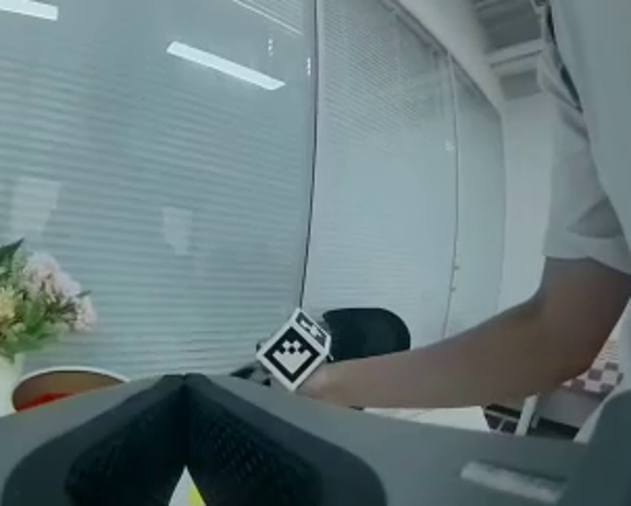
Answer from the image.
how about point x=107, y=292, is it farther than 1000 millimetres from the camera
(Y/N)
N

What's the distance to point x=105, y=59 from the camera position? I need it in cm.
47.5

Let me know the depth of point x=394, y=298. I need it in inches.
50.8

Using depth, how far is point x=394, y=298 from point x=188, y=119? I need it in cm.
100.1

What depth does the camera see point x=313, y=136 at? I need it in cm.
92.6

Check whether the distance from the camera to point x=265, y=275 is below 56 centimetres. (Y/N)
N

